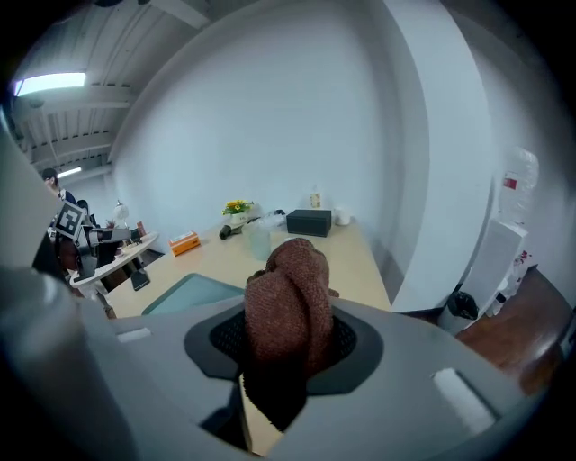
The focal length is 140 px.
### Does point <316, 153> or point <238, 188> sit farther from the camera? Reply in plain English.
It would be point <238, 188>.

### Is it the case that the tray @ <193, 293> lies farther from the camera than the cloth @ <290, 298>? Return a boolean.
True

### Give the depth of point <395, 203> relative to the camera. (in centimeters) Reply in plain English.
Maybe 75.7 cm.

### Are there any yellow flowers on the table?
Yes, there are yellow flowers with green leaves toward the back of the table.

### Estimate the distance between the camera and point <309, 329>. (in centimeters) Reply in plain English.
About 7.3 cm.

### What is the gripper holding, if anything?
The gripper appears to be holding a bunched-up reddish-brown cloth.

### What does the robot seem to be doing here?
It seems to be picking up or moving a brown cloth at a table.

